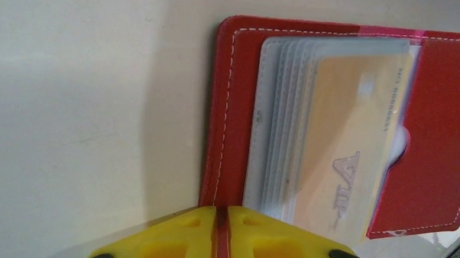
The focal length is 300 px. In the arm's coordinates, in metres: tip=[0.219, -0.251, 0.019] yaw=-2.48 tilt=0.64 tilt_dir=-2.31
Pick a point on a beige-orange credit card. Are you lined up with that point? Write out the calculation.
Beige-orange credit card: at (358, 92)
Going straight down, the gripper lands at: (213, 214)
Gap right in the picture ≈ 0.048 m
Gap up in the picture ≈ 0.035 m
Picture right, in the arm's axes = (cos(yaw), sin(yaw)) = (cos(-2.48), sin(-2.48)) = (-0.789, -0.614)
Picture up, in the arm's axes = (-sin(yaw), cos(yaw)) = (0.614, -0.789)
Move = gap right × picture right + gap up × picture up = 0.048 × (-0.789, -0.614) + 0.035 × (0.614, -0.789) = (-0.016, -0.057) m
Goal = tip + move = (0.219, -0.251) + (-0.016, -0.057) = (0.203, -0.308) m
Length of the move = √((-0.016)² + (-0.057)²) = 0.059 m
Lined up (within 0.02 m)? 0.059 ≥ 0.02, so no
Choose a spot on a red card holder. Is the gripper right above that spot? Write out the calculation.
Red card holder: at (419, 195)
Going straight down, the gripper lands at: (213, 214)
Gap right in the picture ≈ 0.103 m
Gap up in the picture ≈ -0.026 m, ignoring height (the point only appears above the landing spot because of the viewpoint)
Picture right, in the arm's axes = (cos(yaw), sin(yaw)) = (cos(-2.48), sin(-2.48)) = (-0.789, -0.614)
Picture up, in the arm's axes = (-sin(yaw), cos(yaw)) = (0.614, -0.789)
Move = gap right × picture right + gap up × picture up = 0.103 × (-0.789, -0.614) + (-0.026) × (0.614, -0.789) = (-0.097, -0.043) m
Goal = tip + move = (0.219, -0.251) + (-0.097, -0.043) = (0.122, -0.294) m
Length of the move = √((-0.097)² + (-0.043)²) = 0.106 m
Lined up (within 0.02 m)? 0.106 ≥ 0.02, so no
